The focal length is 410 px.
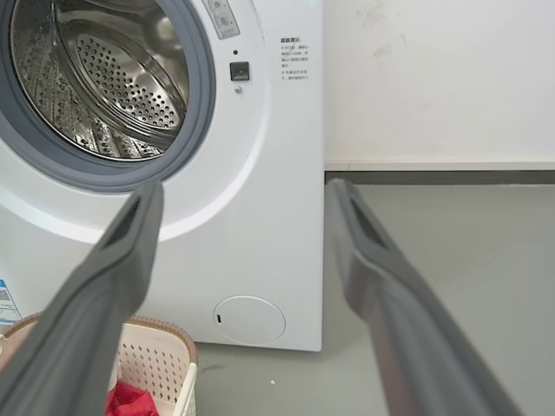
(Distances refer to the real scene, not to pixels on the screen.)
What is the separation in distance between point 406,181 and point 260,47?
82.2 cm

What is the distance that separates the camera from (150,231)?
9.7cm

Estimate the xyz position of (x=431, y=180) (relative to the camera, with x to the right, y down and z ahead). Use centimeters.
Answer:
(41.5, -7.8, 116.6)

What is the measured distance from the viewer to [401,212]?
3.536ft

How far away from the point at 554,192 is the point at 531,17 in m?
0.45

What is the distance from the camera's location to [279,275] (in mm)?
613

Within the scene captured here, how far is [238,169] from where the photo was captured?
1.761 ft

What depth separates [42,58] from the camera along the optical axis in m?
0.77

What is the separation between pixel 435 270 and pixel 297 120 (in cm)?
55.7

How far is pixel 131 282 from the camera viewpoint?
85 mm

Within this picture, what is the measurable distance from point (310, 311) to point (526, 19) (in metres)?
0.83

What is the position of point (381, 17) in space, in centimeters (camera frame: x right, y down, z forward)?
(24.4, -45.0, 96.5)

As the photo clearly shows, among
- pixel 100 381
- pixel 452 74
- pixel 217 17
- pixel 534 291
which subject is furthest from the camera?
pixel 452 74

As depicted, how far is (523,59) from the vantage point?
987mm

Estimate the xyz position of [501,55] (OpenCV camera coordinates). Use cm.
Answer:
(52.5, -35.9, 98.6)

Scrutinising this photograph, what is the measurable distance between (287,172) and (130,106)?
0.54 metres

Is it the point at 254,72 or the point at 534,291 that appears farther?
the point at 534,291

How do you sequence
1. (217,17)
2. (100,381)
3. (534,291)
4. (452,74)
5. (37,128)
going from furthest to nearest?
1. (452,74)
2. (534,291)
3. (37,128)
4. (217,17)
5. (100,381)

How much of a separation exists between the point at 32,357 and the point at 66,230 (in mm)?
617

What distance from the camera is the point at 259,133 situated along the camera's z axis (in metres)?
0.50

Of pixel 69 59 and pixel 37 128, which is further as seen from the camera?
pixel 69 59

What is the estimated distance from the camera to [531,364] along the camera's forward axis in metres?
0.70

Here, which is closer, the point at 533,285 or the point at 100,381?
the point at 100,381
